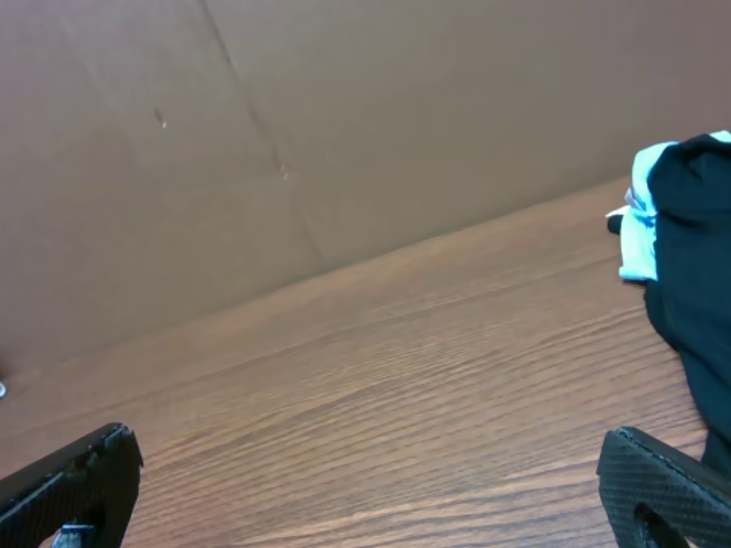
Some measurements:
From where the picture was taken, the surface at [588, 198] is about 580 millimetres away.
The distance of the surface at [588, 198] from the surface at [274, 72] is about 390 millimetres.
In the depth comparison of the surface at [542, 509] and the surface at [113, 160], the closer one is the surface at [542, 509].
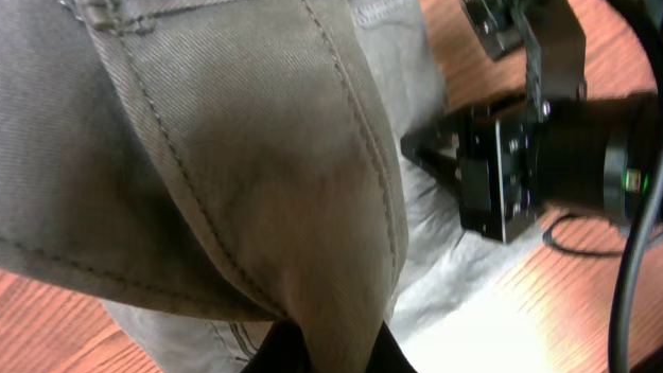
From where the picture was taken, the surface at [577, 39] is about 166 millimetres away.
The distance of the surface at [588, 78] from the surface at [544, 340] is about 238 millimetres.
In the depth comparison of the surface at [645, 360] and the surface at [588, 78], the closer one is the surface at [588, 78].
